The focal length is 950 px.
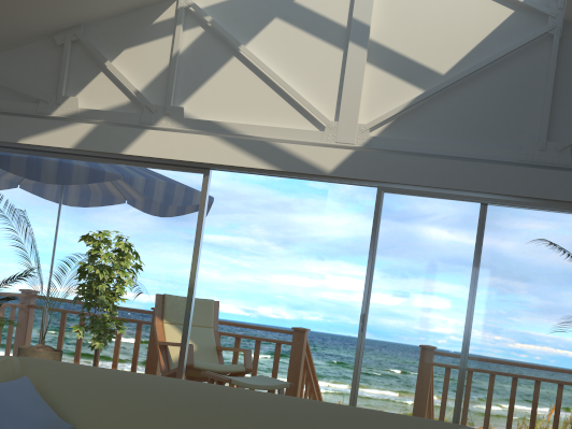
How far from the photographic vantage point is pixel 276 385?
294 inches

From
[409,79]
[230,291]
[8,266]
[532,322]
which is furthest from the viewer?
[230,291]

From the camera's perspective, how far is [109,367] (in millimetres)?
7182

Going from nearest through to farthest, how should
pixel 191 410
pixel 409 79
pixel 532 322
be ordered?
1. pixel 191 410
2. pixel 532 322
3. pixel 409 79

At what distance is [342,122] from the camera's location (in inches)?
271

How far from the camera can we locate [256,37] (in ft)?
23.5

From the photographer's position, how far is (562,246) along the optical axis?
6.45 m

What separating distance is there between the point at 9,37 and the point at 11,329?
2.22m

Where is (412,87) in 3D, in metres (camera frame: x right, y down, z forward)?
(0.90, -0.90, 6.85)

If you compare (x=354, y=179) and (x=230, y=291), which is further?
(x=230, y=291)

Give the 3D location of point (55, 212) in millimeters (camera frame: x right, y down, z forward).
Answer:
(-1770, -11, 7417)

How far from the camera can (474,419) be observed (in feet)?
21.2

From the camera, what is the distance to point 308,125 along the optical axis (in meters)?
7.00

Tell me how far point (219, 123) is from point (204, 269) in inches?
256

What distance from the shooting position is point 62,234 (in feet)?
24.2

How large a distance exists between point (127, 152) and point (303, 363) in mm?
2852

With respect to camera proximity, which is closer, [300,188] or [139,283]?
[139,283]

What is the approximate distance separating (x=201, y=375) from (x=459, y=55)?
11.5 feet

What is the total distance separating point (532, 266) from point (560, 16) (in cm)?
172

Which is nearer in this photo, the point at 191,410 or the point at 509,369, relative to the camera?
the point at 191,410

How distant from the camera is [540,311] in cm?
644

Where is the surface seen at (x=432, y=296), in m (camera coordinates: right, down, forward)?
(1.03, 0.57, 6.62)

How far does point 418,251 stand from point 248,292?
697cm
